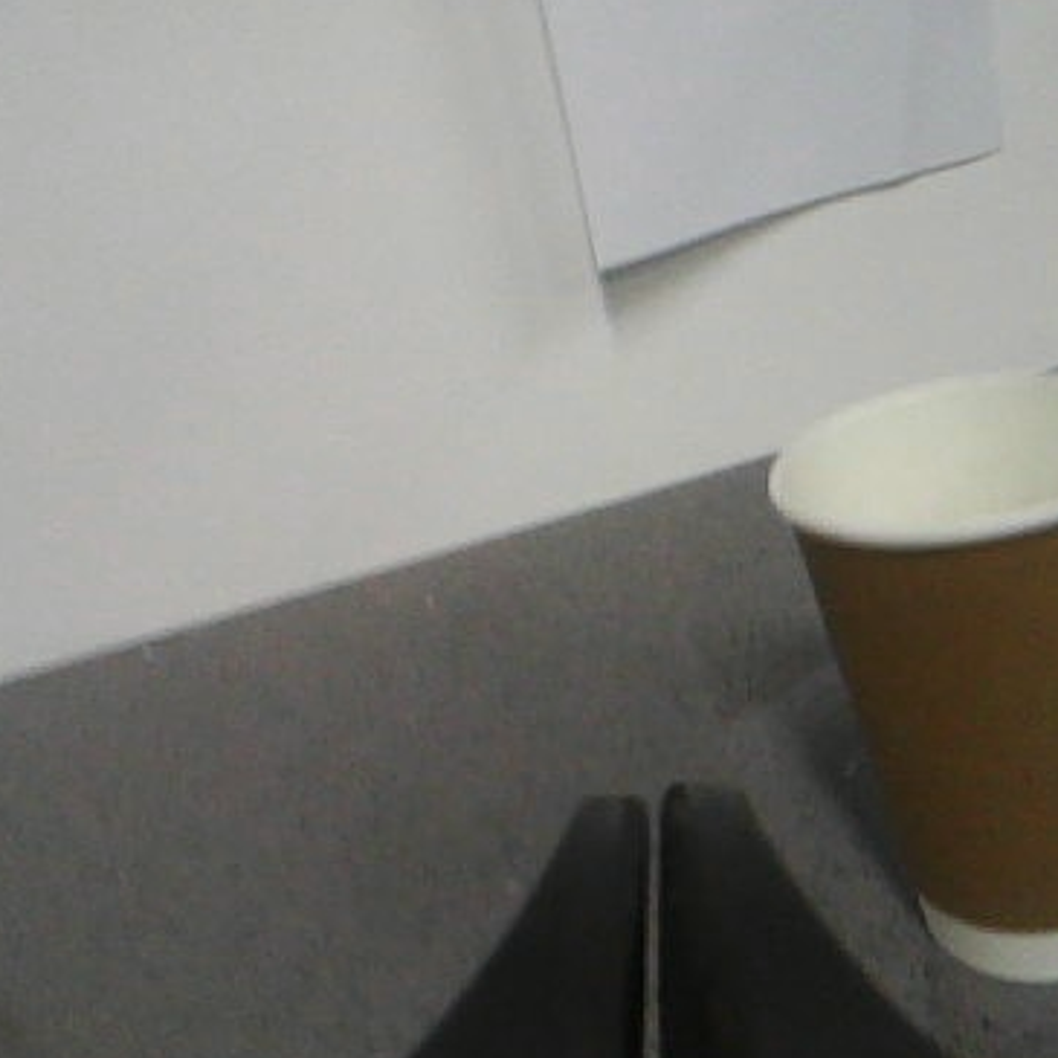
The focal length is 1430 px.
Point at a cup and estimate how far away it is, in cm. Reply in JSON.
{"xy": [1001, 673], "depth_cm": 29.8}
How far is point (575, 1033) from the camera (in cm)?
8.1
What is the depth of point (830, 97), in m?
0.619
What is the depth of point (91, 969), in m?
0.416
